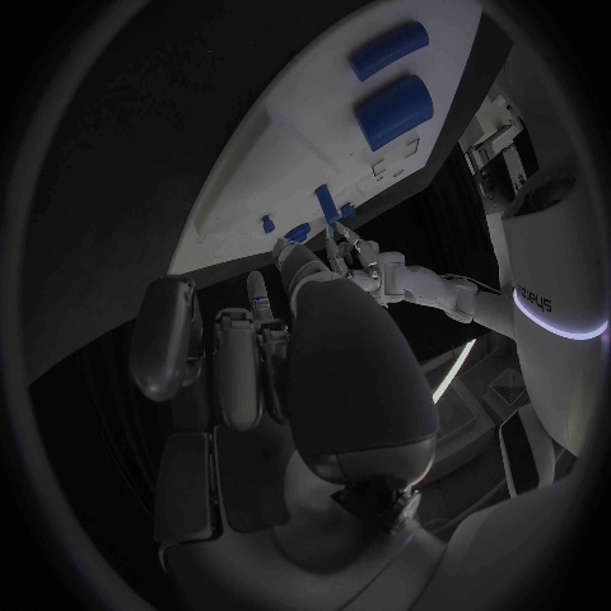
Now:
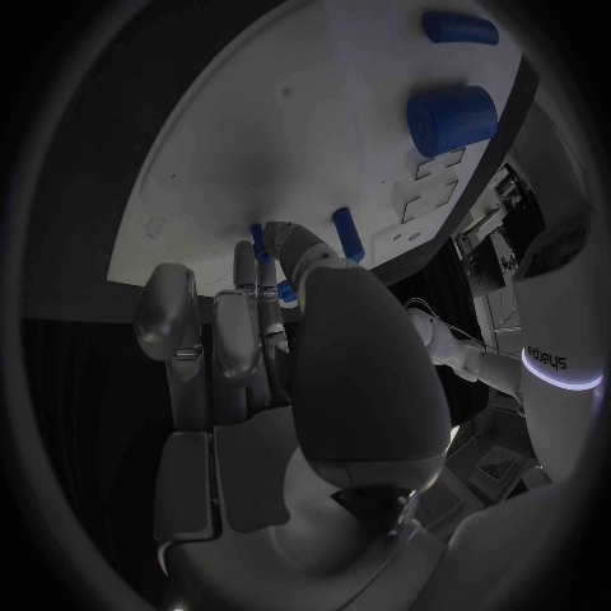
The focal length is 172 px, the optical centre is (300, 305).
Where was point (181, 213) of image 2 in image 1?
[221, 230]
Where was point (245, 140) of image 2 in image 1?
[251, 191]
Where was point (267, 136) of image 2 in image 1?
[262, 184]
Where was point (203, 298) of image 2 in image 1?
[232, 260]
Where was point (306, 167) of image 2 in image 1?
[288, 183]
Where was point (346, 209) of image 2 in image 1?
[324, 185]
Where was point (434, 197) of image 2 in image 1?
[400, 153]
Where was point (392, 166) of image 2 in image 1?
[355, 144]
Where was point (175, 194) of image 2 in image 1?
[217, 225]
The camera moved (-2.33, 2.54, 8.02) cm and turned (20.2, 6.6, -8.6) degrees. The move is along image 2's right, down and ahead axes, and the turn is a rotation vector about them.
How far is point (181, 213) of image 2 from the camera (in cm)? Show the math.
Same point in image 1: (221, 230)
Lens distortion: too large to triangulate
Depth: about 7.9 cm
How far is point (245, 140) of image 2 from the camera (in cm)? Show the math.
Same point in image 1: (251, 191)
Lens distortion: too large to triangulate
Depth: about 6.2 cm
